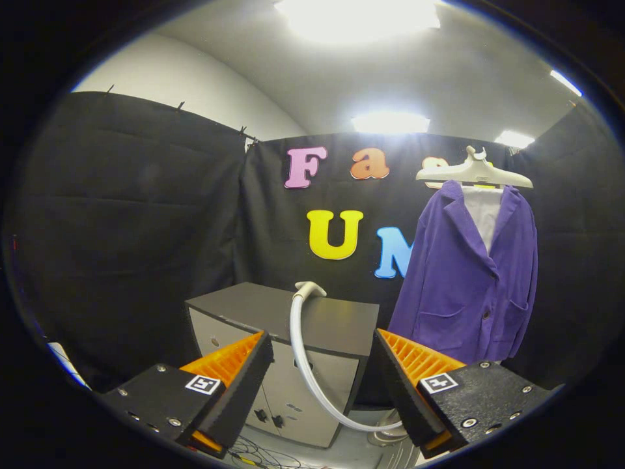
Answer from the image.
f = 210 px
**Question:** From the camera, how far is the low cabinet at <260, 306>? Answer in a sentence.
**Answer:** The camera is separated from the low cabinet at <260, 306> by 58.6 cm.

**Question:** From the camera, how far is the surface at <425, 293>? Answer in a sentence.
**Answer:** The camera is separated from the surface at <425, 293> by 47.3 cm.

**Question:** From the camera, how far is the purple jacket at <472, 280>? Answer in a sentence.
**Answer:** The camera is separated from the purple jacket at <472, 280> by 41.5 cm.

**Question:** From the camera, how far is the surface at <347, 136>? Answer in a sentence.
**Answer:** The camera is separated from the surface at <347, 136> by 119.8 cm.

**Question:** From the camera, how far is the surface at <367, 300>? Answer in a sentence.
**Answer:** The camera is separated from the surface at <367, 300> by 105.9 cm.

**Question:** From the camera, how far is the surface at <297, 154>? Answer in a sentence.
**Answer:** The camera is separated from the surface at <297, 154> by 126.4 cm.

